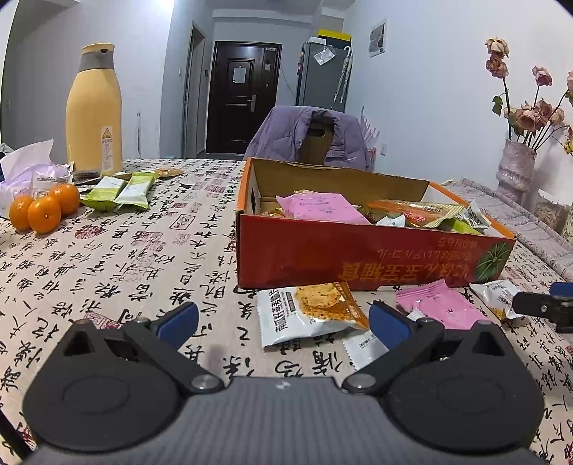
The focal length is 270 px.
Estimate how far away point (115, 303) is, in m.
0.185
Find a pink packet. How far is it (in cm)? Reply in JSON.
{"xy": [313, 205], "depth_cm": 25.6}
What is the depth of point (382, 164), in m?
1.915
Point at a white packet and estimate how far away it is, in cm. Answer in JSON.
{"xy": [496, 294], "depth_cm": 21.6}
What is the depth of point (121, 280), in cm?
21.0
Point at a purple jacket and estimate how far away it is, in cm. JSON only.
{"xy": [279, 137], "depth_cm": 118.0}
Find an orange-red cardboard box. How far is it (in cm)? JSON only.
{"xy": [279, 252], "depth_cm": 21.2}
